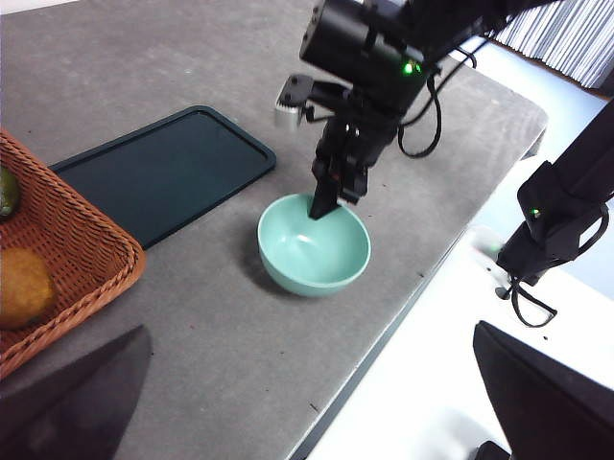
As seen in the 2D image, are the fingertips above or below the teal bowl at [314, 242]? In the 2D image, the fingertips are below the teal bowl at [314, 242].
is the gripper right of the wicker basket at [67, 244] yes
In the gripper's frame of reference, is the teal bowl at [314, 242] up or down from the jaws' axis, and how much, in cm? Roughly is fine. Move 12 cm down.
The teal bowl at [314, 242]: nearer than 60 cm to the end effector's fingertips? yes
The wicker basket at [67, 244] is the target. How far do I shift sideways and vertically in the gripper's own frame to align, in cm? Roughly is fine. Go 25 cm left and 9 cm down.
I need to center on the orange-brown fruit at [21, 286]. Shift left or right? Left, that's it.
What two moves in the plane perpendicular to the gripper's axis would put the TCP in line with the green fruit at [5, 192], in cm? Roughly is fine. Go 30 cm left and 4 cm down.
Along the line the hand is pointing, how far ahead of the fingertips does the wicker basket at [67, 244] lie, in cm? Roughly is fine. Estimated 30 cm.
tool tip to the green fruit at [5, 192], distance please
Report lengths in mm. Roughly 429 mm.
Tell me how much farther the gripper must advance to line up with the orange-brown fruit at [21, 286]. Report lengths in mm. Looks like 218 mm.
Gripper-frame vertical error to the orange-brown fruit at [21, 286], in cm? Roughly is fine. Shift 10 cm down.
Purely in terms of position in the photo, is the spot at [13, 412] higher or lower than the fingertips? The spot at [13, 412] is lower in the photo.
